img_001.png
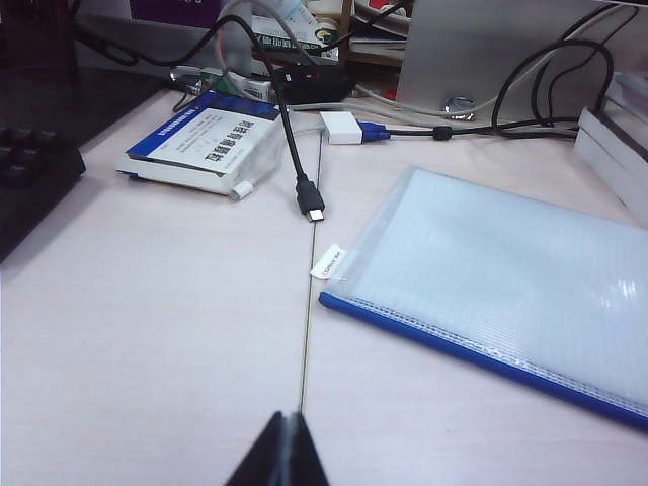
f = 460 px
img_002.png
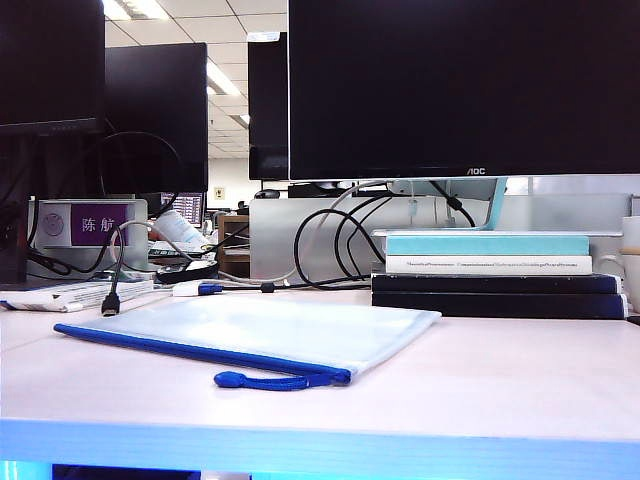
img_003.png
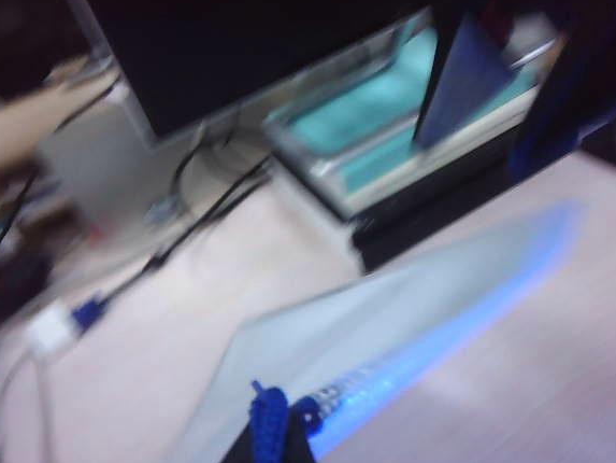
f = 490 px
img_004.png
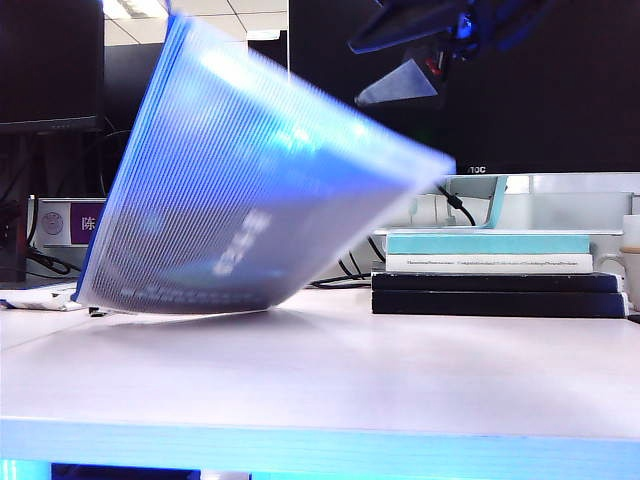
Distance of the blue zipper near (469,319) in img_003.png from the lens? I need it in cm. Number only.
42.2

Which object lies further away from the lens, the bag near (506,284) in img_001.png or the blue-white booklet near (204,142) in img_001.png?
blue-white booklet

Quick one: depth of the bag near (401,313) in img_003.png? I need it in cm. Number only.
44.4

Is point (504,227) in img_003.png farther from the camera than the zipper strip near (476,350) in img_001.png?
yes

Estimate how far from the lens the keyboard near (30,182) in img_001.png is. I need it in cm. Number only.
33.2

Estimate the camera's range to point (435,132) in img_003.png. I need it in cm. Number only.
25.0

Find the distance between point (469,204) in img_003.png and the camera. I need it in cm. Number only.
51.5

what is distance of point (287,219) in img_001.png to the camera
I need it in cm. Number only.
38.4

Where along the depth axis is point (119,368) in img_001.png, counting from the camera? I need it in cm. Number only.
24.8

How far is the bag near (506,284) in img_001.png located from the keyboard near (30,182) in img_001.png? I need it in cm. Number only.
35.6

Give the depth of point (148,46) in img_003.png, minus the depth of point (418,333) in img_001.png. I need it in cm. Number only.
9.7

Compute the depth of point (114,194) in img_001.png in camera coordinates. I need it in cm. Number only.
38.5

